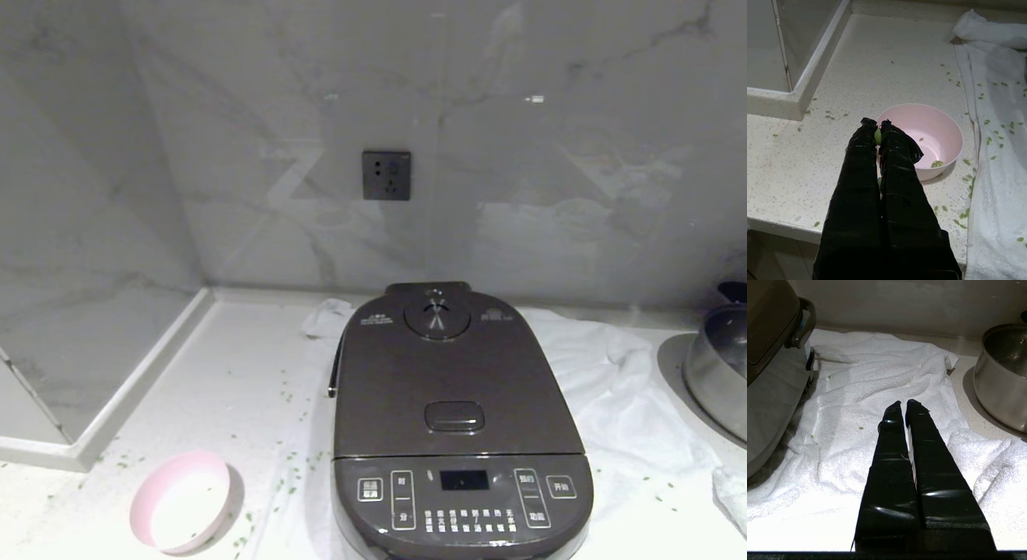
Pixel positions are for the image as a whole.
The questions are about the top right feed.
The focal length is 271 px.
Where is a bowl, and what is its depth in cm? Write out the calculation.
Position in the image: (936, 129)
Edge pixels: (902, 104), (948, 165)
Size in the image = sqrt((948 - 902)**2 + (165 - 104)**2) = 76 px
Actual size ~ 11.4 cm
Depth = focal length * actual size / size in the image = 271 * 11.4 / 76 = 40.6 cm
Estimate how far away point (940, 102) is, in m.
0.487
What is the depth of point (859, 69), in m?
0.550
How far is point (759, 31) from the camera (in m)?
0.350
